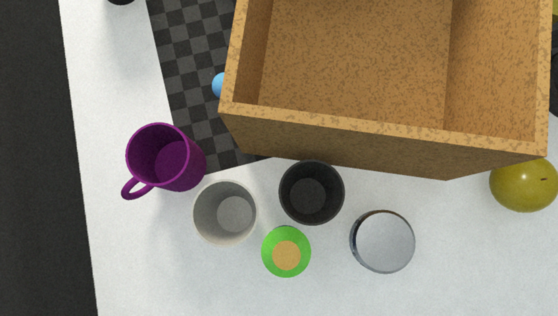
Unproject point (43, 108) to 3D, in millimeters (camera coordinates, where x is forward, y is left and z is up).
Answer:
(677, 411, 87)

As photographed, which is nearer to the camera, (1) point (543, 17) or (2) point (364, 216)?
(1) point (543, 17)

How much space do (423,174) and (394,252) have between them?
11.5 cm

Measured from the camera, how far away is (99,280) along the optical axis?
1.800 ft

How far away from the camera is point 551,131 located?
57.5cm

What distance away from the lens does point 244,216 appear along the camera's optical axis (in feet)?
1.83

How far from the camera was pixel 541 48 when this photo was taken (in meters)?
0.36

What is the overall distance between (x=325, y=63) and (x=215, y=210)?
0.27 meters

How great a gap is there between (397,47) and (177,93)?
1.122ft

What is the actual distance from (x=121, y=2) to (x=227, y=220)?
37.7 centimetres

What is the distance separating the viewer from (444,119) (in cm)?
57.2

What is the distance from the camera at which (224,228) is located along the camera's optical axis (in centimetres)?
55.4

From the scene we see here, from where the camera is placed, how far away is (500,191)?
0.52m

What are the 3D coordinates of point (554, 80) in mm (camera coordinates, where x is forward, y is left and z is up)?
(551, -391, 110)

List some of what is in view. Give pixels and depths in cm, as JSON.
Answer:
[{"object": "bottle", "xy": [285, 251], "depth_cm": 40.7}, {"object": "can", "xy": [382, 241], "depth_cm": 51.9}, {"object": "mug", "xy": [162, 160], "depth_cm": 57.0}, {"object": "cup", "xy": [311, 192], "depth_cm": 56.1}]

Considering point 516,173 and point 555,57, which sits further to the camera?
point 555,57

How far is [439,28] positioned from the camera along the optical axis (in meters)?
0.60

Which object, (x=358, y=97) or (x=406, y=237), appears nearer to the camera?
(x=406, y=237)
